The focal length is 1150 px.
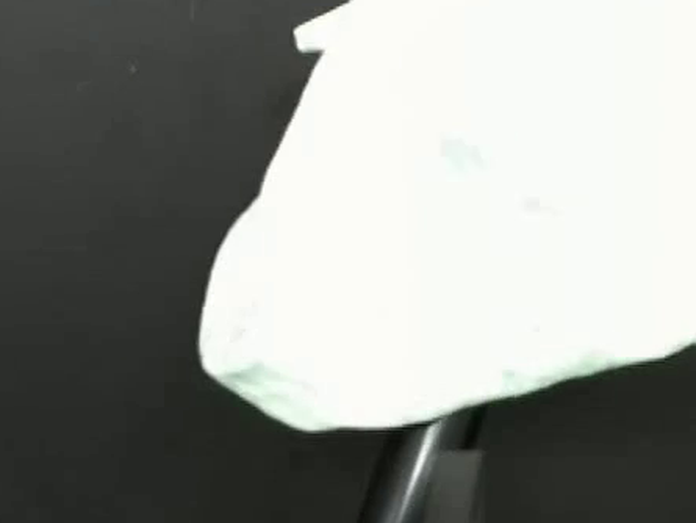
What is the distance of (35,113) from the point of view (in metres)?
0.420

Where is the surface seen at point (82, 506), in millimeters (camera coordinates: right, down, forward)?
(-97, 92, 445)

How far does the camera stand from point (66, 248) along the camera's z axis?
42.8 cm

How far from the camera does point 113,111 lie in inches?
16.44

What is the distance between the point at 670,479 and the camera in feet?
1.398

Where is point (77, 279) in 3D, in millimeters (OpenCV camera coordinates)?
(-92, 7, 430)

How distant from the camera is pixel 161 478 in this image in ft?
1.445

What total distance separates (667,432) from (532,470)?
0.177 feet

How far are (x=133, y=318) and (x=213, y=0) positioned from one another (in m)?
0.114

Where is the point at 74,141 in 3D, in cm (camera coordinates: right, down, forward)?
(-9.0, -3.9, 42.1)

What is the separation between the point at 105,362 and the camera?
17.10 inches

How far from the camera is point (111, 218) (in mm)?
425

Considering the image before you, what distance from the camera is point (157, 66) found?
41.4cm

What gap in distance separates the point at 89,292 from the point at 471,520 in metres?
0.312

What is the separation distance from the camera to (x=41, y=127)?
1.381ft
